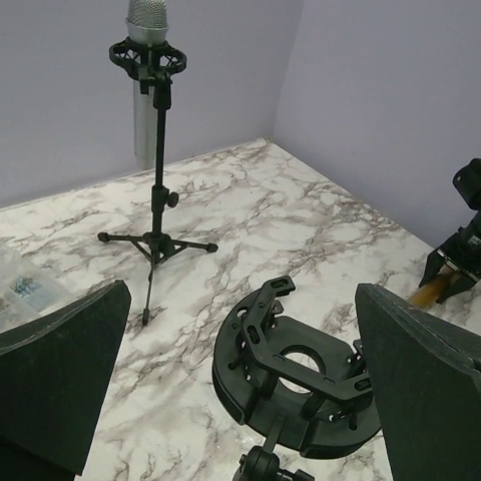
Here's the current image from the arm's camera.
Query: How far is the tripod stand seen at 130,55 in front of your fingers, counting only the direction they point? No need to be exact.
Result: 16 in
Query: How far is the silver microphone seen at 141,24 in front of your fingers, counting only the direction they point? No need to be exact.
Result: 16 in
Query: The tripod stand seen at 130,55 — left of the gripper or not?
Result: Yes
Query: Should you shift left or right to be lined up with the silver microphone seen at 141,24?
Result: Left
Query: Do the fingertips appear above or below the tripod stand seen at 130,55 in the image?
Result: Below
